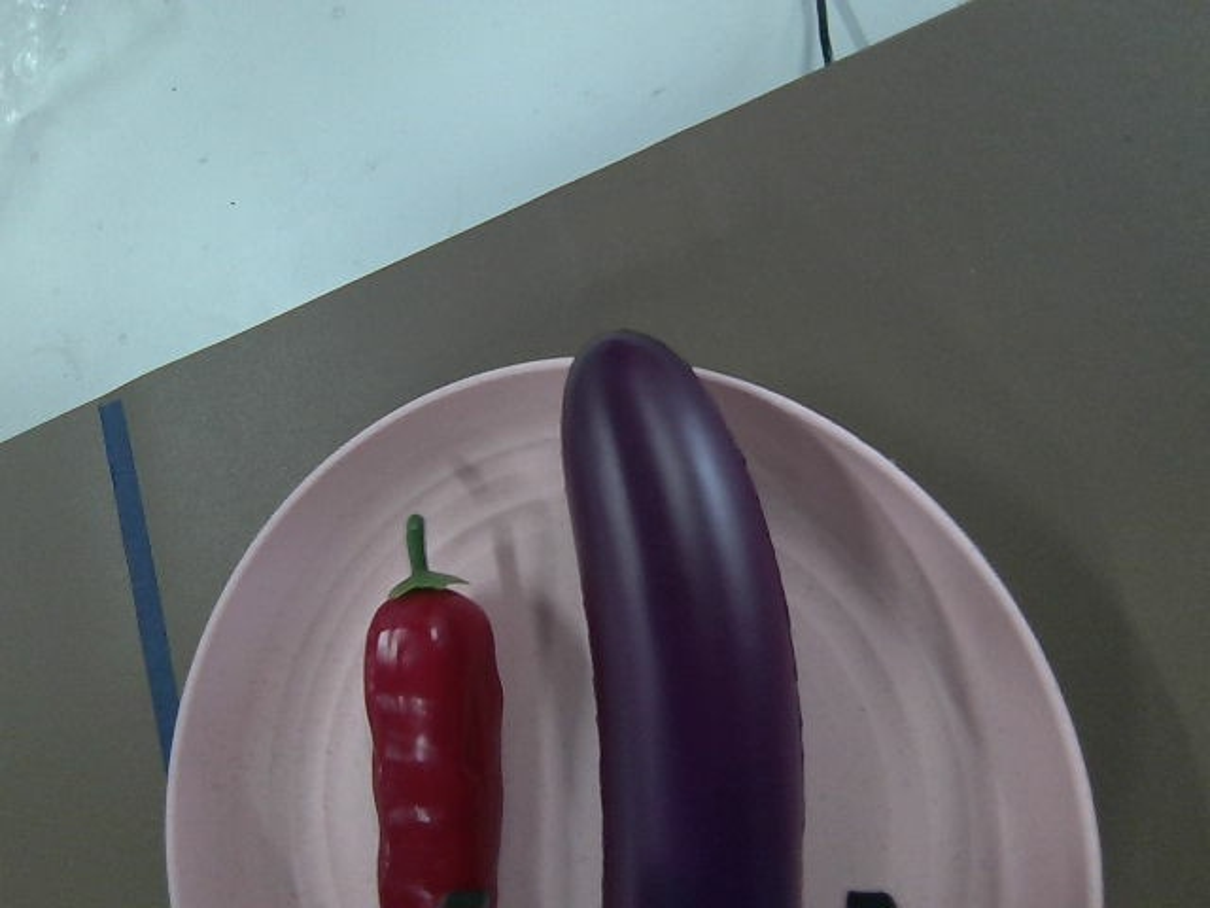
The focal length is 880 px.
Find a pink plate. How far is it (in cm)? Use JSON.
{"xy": [948, 784], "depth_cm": 20.0}
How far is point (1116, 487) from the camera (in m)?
0.207
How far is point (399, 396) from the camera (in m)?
0.264
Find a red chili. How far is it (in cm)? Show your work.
Pixel: (435, 704)
Edges: (367, 711), (501, 711)
Size in the image = 501 - 367 = 134 px
Real size ~ 3.4 cm
Depth = focal length * real size / size in the image = 880 * 3.4 / 134 = 22.3 cm
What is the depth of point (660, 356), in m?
0.193
